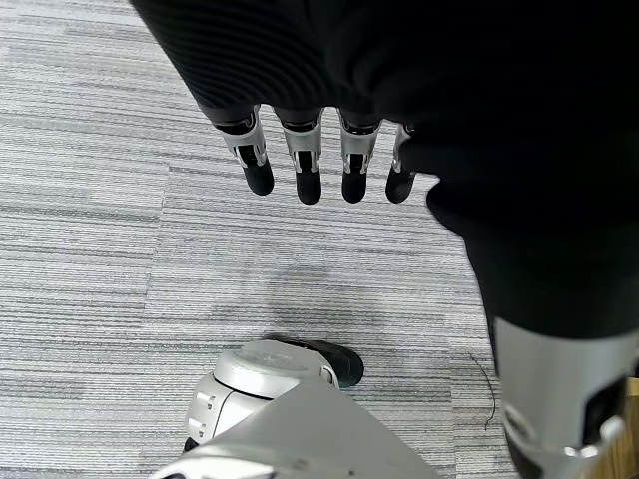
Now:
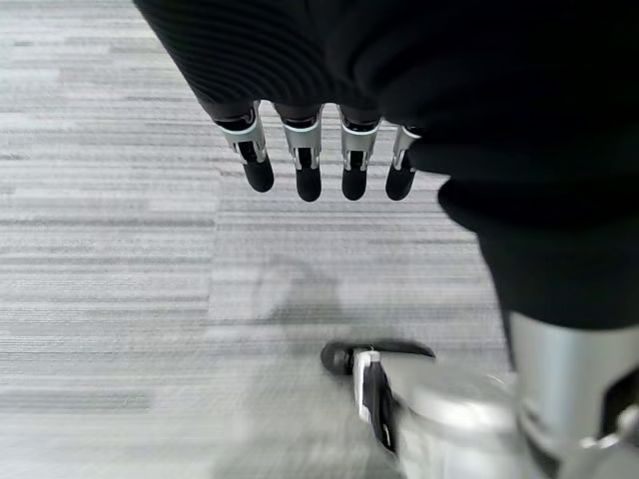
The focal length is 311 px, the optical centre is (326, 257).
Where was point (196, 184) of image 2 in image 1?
[142, 177]
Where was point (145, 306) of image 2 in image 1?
[80, 298]
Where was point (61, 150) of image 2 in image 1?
[4, 132]
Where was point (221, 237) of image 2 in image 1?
[163, 233]
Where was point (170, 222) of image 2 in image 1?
[112, 214]
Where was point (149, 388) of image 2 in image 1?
[79, 380]
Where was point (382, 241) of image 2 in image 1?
[326, 248]
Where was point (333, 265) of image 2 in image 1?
[276, 269]
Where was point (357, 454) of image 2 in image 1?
hidden
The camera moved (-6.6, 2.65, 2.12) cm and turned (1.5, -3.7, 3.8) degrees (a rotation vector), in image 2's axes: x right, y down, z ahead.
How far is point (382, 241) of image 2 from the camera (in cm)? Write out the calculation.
Same point in image 1: (326, 248)
Lens distortion: small
Corrected for the turn = (326, 248) rotated by (-1.5, 3.7, -3.8) degrees = (346, 255)
Disparity in x = 346 − 382 = -36 px
Pixels from centre = 346 − 326 = 20 px
Depth = (focal length × move right − pixels from centre × move ahead) / disparity = (311 × (-6.6) − 20 × 2.12) / (-36) = (-2052.6 − 42.4) / (-36) = -2095 / (-36) = 58.2 cm
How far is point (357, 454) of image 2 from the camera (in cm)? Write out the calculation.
Same point in image 1: hidden, so can't triangulate
Estimated depth ≈ 49.1 cm
